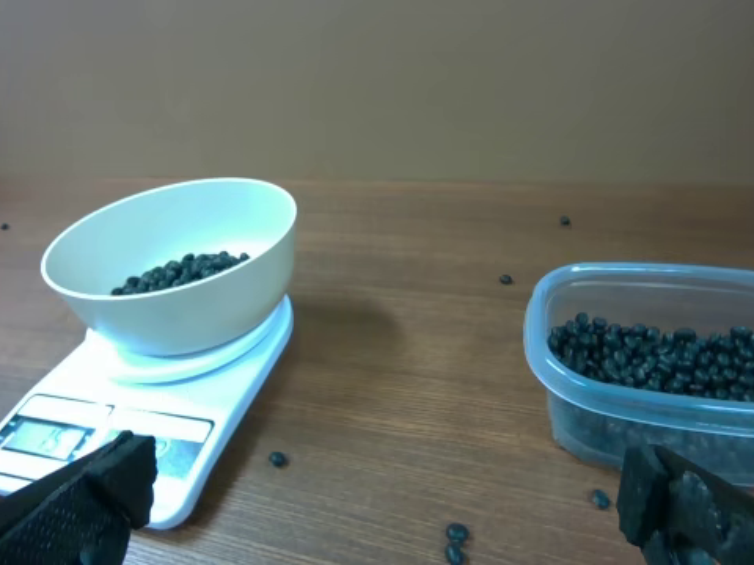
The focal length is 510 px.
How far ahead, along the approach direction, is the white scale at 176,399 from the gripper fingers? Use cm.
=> about 19.0 centimetres
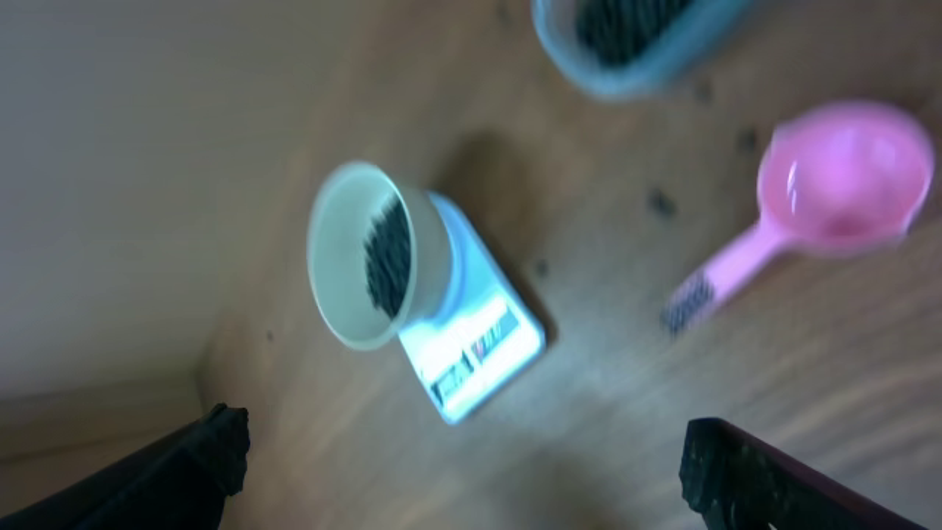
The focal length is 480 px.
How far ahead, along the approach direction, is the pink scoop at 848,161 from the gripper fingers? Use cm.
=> about 18.6 centimetres
